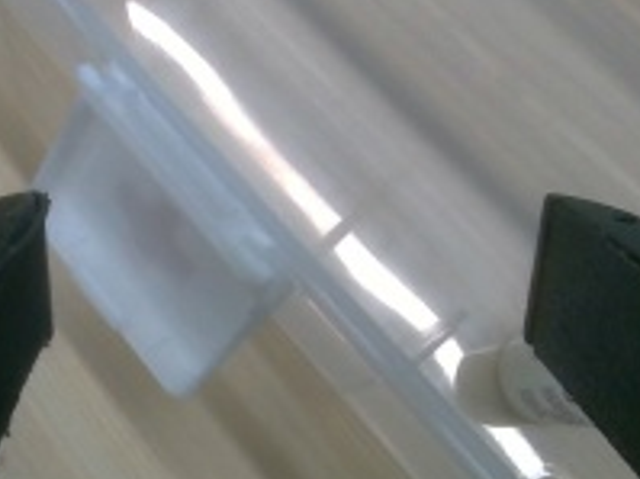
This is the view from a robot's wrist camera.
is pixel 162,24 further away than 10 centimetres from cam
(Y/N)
Y

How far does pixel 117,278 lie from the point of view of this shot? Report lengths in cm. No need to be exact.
It's roughly 18 centimetres from the lens.

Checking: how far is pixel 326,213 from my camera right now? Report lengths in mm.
The camera is 246 millimetres from pixel 326,213.

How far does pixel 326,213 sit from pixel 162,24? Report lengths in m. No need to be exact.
Looks like 0.10 metres.

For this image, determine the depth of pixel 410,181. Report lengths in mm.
253 millimetres, roughly.

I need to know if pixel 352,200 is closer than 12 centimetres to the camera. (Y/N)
N

